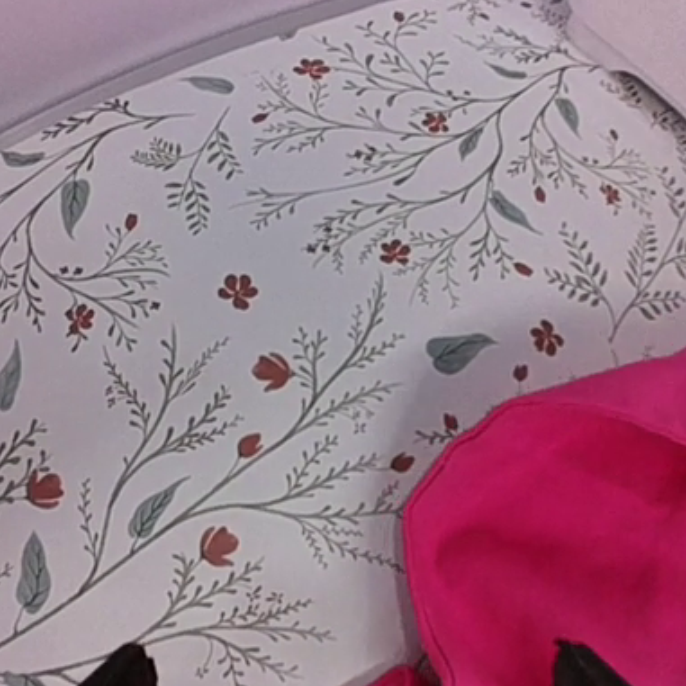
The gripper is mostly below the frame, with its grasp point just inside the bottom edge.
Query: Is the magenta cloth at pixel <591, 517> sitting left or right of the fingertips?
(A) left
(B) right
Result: (B)
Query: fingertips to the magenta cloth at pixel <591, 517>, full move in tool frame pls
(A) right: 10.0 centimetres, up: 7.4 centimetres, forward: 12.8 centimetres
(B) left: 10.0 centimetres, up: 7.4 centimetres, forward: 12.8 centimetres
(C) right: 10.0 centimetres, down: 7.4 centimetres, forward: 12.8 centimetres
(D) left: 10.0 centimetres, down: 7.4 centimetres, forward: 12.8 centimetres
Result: (C)
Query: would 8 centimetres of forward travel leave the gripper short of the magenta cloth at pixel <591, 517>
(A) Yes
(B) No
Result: (A)
